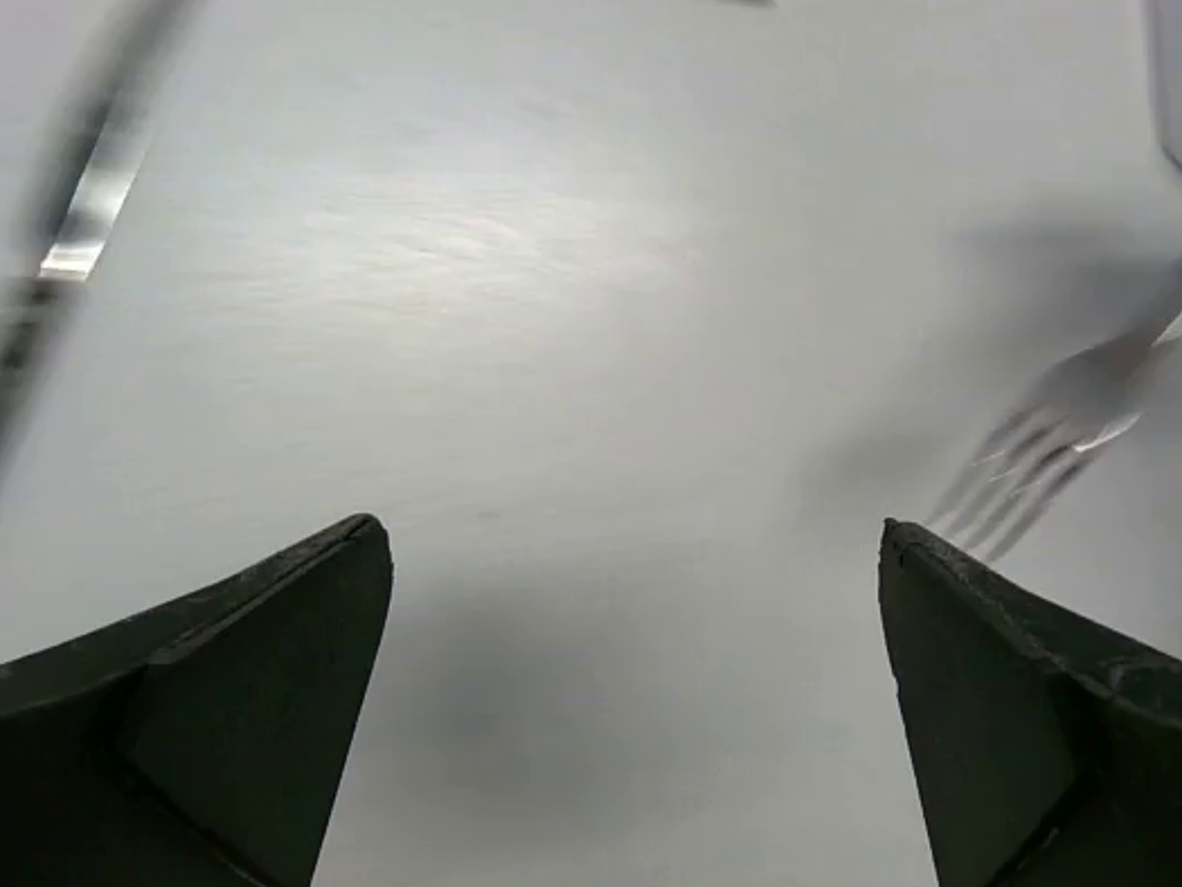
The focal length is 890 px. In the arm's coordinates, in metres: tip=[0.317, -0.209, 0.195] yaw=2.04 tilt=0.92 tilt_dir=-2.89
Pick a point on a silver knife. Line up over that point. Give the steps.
Silver knife: pixel (102, 149)
Going straight down, the gripper lands at: (517, 488)
Error right in the picture ≈ -0.134 m
Error up in the picture ≈ 0.110 m
Picture right, in the arm's axes = (cos(yaw), sin(yaw)) = (cos(2.04), sin(2.04)) = (-0.452, 0.892)
Picture up, in the arm's axes = (-sin(yaw), cos(yaw)) = (-0.892, -0.452)
Move = error right * picture right + error up * picture up = -0.134 * (-0.452, 0.892) + 0.110 * (-0.892, -0.452) = (-0.038, -0.169) m
Target = tip + move = (0.317, -0.209) + (-0.038, -0.169) = (0.279, -0.378) m
Distance to move = sqrt((-0.038)^2 + (-0.169)^2) = 0.173 m
Lined up before the move (within 0.02 m)? 0.173 >= 0.02, so no
